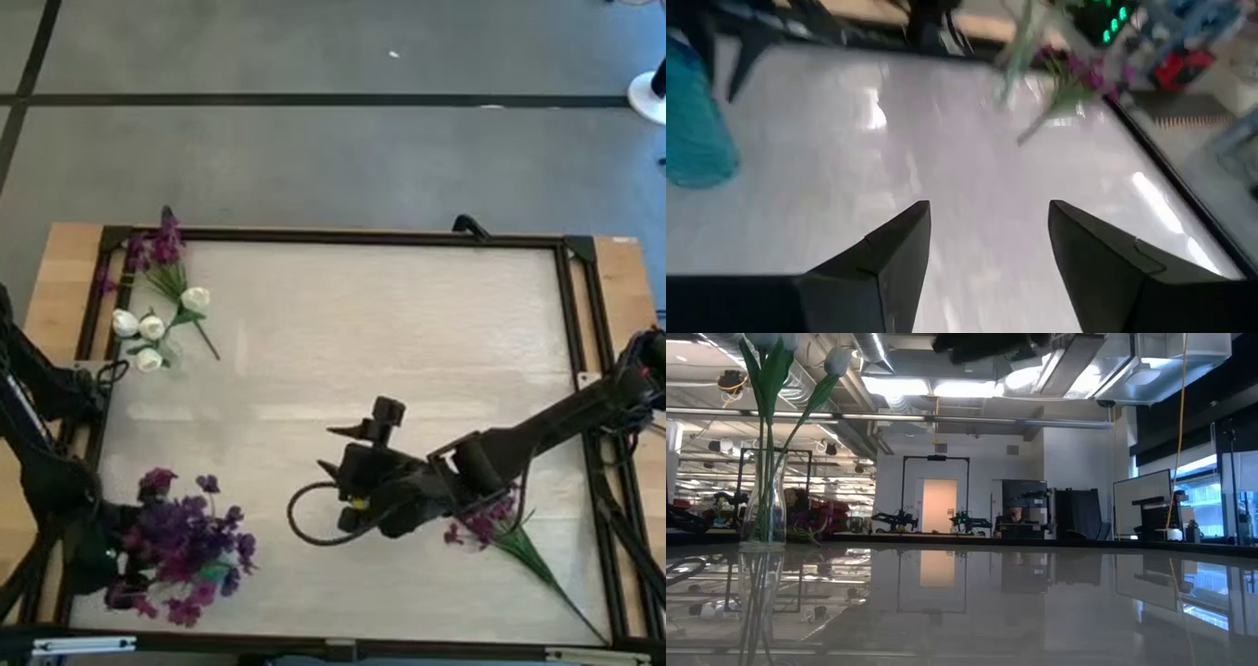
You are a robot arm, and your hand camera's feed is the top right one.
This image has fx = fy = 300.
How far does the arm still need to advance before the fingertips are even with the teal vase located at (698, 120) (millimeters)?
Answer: 130 mm.
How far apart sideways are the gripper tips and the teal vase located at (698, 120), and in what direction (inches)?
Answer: Left 8.4 in.
